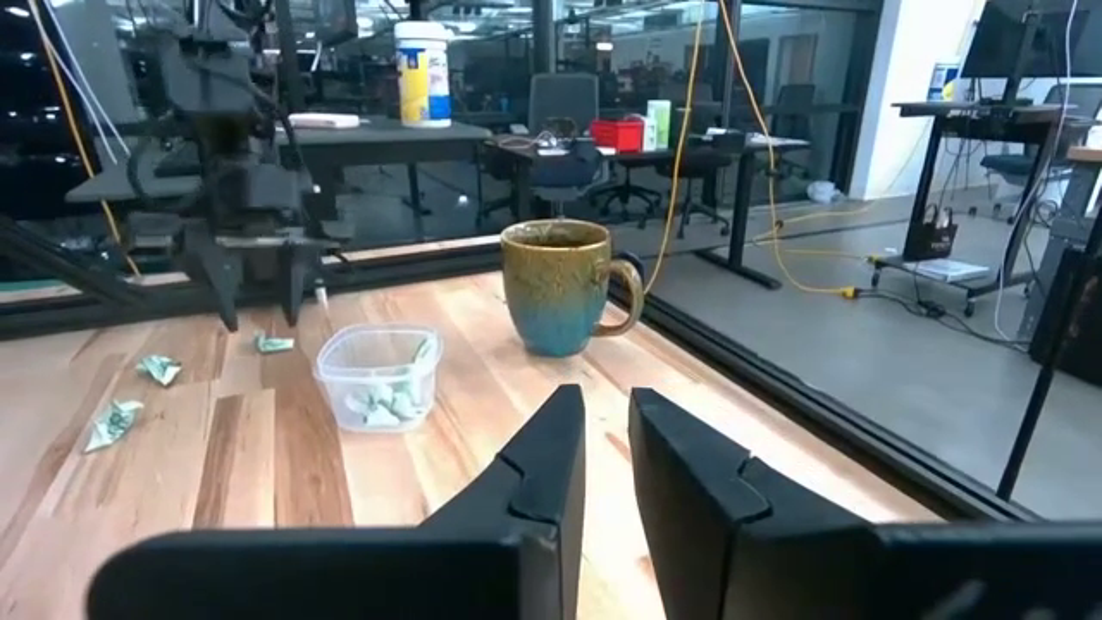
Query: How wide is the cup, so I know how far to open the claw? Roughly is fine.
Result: 12 centimeters.
